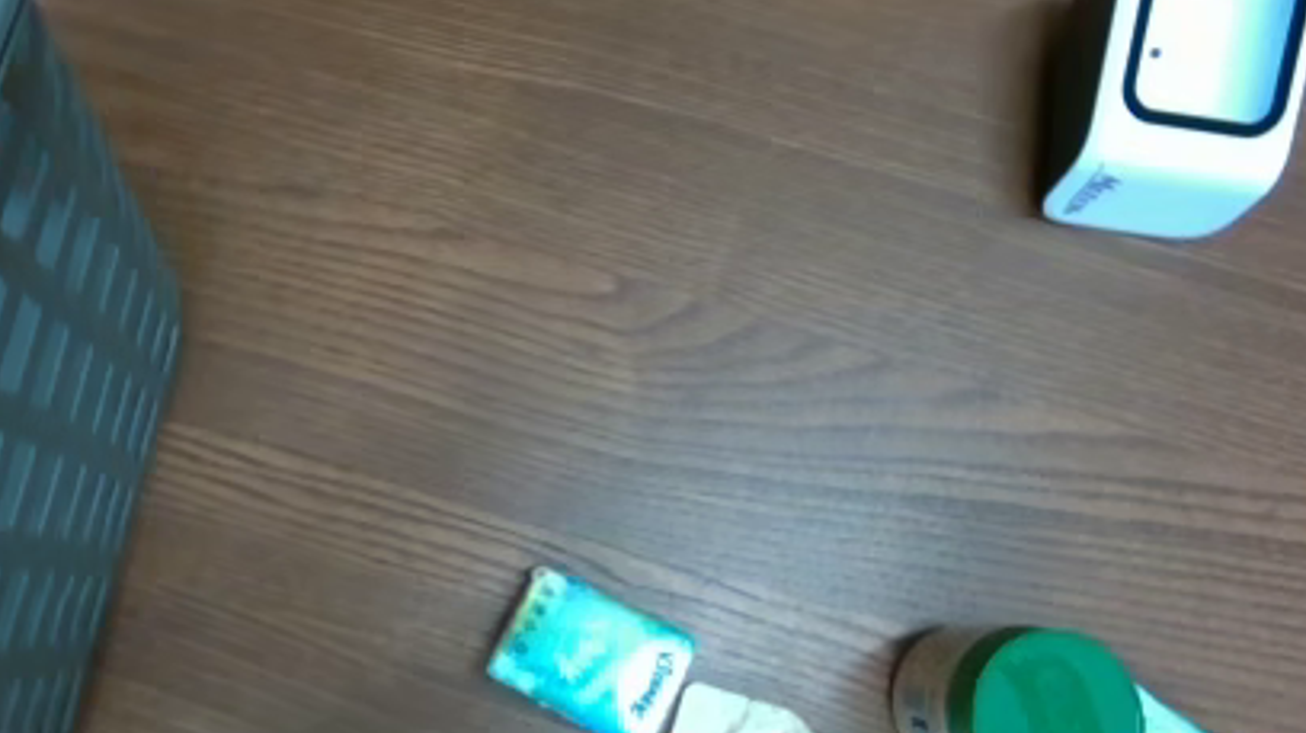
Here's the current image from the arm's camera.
A gripper closing on the mint-green packet needs an opening of about five centimetres.
The distance from the green lid at x=1048, y=708 to the mint-green packet at x=590, y=657 is seventeen centimetres.
The actual length of the mint-green packet is close to seven centimetres.
